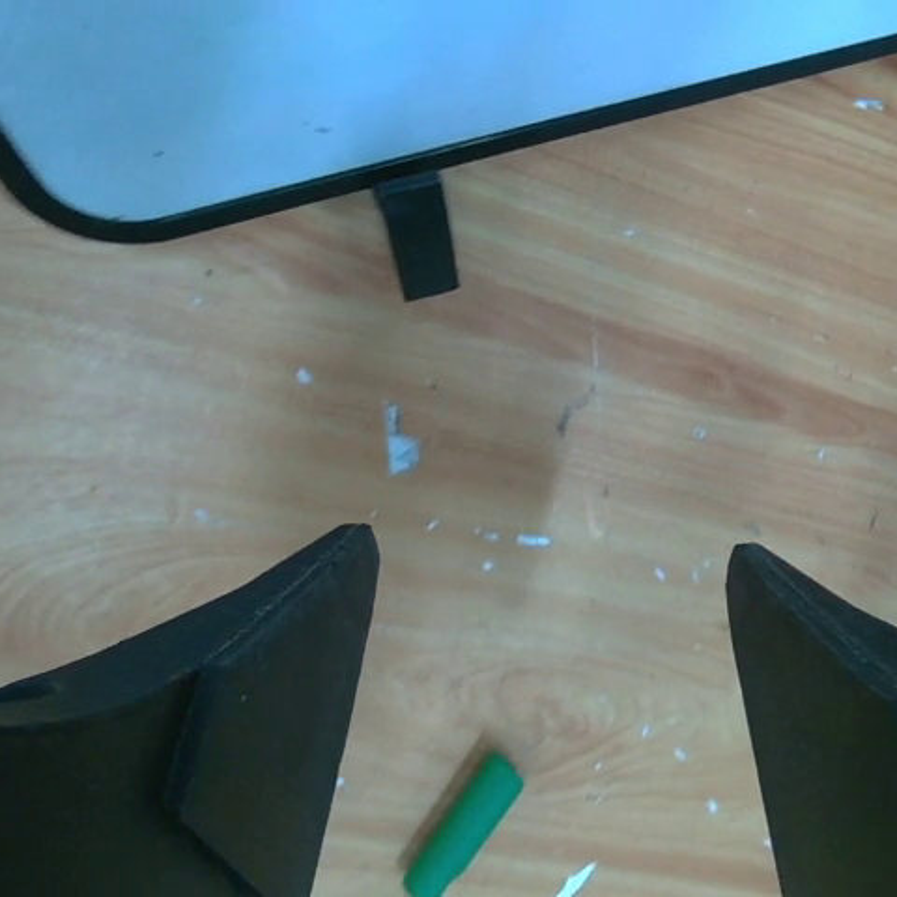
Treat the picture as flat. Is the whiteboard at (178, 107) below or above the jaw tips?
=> above
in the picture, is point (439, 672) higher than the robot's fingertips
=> no
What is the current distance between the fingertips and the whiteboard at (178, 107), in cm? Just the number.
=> 10.1
